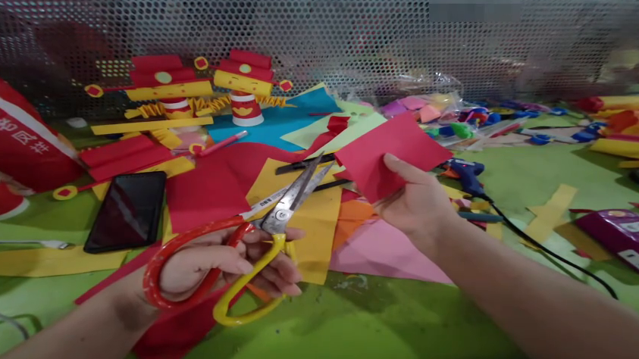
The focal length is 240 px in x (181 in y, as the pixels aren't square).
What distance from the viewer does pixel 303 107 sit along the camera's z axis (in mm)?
571

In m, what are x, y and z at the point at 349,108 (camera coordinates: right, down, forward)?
(0.062, -0.201, 0.545)

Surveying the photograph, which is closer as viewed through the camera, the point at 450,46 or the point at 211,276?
the point at 211,276

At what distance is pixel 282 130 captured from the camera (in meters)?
0.509

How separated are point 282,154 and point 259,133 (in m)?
0.111

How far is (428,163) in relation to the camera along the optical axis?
0.895ft

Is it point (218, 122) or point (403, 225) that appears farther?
point (218, 122)

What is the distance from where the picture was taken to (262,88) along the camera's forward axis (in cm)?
46.0

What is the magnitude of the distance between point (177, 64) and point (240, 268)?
459 mm

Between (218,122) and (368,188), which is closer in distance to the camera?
(368,188)

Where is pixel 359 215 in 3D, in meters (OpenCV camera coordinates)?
(0.054, 0.066, 0.332)

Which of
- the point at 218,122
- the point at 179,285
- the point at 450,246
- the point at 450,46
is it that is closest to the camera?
the point at 179,285

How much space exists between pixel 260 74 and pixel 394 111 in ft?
1.008

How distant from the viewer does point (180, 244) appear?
5.94 inches

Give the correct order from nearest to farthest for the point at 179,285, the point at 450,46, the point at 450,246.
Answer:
the point at 179,285, the point at 450,246, the point at 450,46

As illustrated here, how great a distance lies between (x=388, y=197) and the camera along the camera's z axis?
0.893 ft

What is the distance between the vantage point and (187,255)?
0.489ft

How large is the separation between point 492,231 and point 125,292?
416 millimetres

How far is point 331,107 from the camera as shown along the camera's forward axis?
1.867 feet

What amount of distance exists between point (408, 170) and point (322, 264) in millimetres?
158

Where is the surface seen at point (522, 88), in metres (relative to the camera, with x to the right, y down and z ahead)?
(0.556, -0.329, 0.770)

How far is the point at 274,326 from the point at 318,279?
0.225 ft

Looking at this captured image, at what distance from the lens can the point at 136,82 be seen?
39.1 cm
